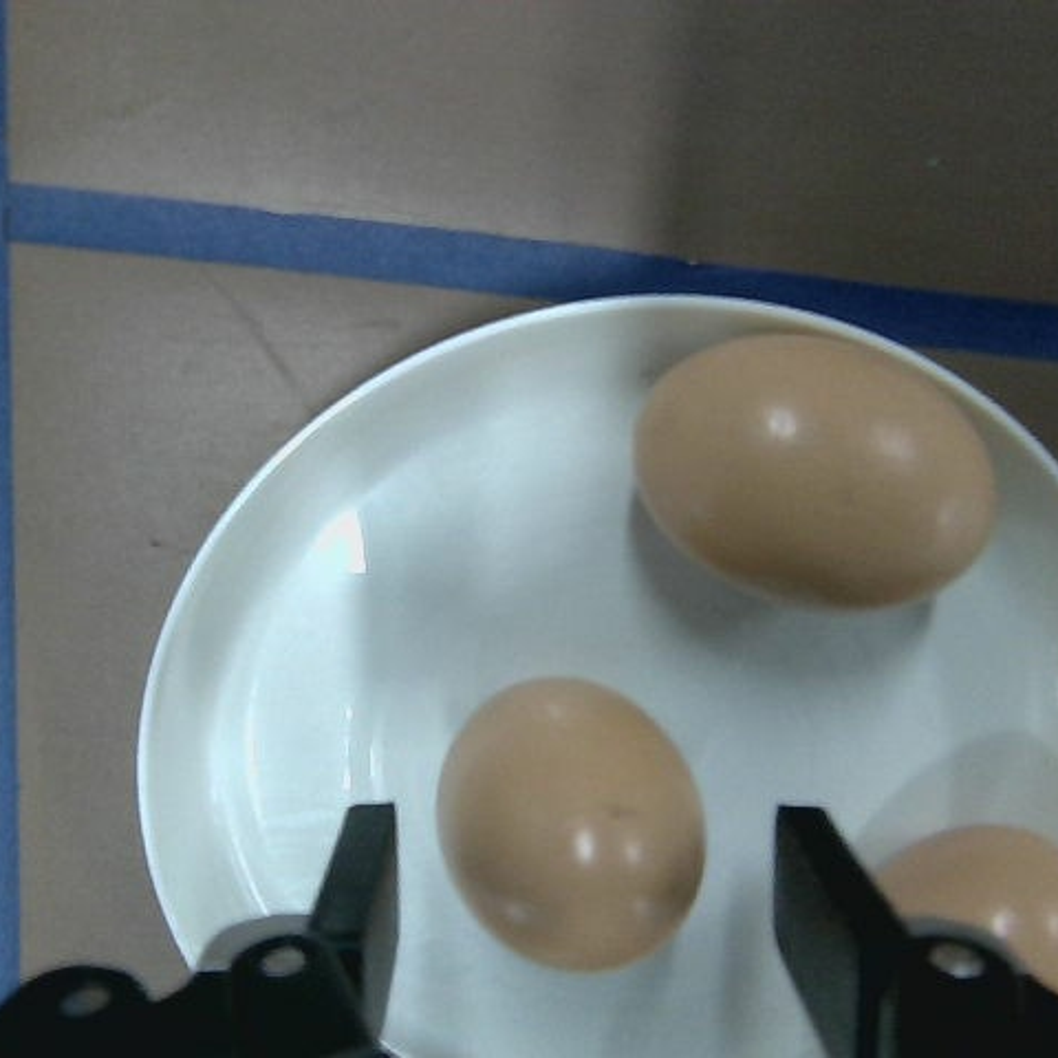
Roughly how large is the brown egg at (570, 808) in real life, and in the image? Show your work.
True span: about 4.8 cm
Opposite edges: (570, 679), (570, 968)
Span in the image = 968 - 679 = 289 px
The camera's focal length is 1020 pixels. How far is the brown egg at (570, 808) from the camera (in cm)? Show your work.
Depth = focal length * true span / span in the image = 1020 * 4.8 / 289 = 16.9 cm
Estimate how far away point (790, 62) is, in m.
0.168
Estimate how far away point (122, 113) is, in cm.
17.2
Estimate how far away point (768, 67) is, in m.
0.168
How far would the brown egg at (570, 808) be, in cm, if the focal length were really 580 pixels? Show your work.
Depth = focal length * true span / span in the image = 580 * 4.8 / 289 = 9.6 cm
